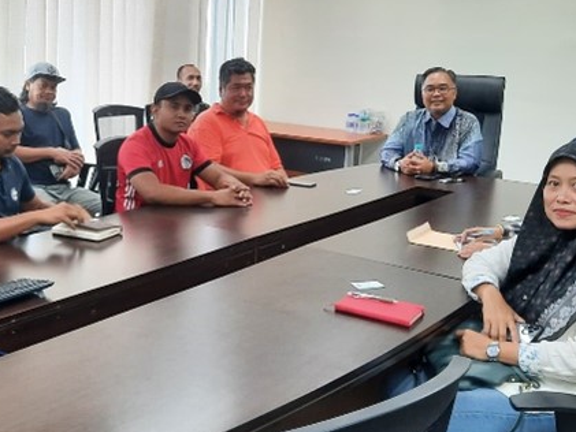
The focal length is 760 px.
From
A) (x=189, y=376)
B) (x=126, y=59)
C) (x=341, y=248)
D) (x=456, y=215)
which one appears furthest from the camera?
(x=126, y=59)

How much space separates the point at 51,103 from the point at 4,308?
2.75 meters

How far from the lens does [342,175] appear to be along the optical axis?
13.6 ft

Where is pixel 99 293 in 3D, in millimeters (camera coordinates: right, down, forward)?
(-501, 205, 1972)

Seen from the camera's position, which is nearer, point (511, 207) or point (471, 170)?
point (511, 207)

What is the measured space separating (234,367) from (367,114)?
4.83 m

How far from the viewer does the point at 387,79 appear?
20.0 ft

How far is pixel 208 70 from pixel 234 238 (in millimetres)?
3811

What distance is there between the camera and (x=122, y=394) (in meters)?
1.37

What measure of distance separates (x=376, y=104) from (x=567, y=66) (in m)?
1.43

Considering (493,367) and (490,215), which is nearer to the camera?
(493,367)

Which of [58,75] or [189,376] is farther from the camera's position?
[58,75]

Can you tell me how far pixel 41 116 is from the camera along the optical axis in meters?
4.25

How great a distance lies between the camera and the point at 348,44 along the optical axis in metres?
6.22

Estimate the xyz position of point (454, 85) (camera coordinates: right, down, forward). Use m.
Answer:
(0.93, -0.74, 4.36)

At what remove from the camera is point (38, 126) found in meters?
4.21

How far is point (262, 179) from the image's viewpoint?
11.8 feet

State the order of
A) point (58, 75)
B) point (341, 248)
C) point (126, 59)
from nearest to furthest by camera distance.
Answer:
1. point (341, 248)
2. point (58, 75)
3. point (126, 59)

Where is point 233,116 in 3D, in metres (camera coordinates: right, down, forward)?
(-0.29, -0.51, 3.91)

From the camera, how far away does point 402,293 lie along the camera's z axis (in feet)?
7.00

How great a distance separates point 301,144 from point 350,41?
3.14 ft

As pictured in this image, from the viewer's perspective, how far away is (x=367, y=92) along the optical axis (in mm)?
6209

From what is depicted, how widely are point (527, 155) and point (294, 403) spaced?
467 cm
